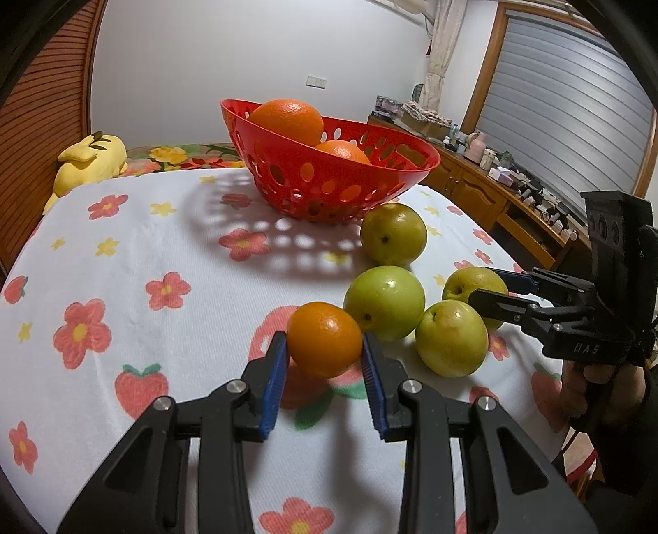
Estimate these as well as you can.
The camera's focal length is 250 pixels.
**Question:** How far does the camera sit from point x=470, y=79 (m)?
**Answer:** 1.361 metres.

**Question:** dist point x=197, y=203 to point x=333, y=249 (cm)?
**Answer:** 15.2 centimetres.

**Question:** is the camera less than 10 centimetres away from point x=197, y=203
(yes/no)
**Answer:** No.

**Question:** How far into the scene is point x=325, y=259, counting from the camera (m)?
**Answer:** 0.219 metres.

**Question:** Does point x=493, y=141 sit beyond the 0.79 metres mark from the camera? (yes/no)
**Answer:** Yes.

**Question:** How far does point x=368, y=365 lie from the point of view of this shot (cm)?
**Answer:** 9.7 centimetres.

